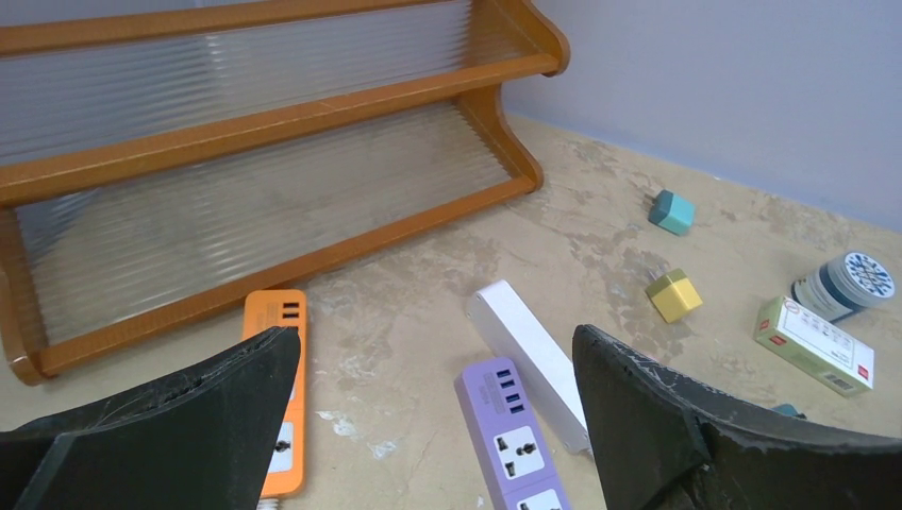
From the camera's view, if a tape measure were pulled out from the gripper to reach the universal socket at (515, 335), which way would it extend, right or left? right
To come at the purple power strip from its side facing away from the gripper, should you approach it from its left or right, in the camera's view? right
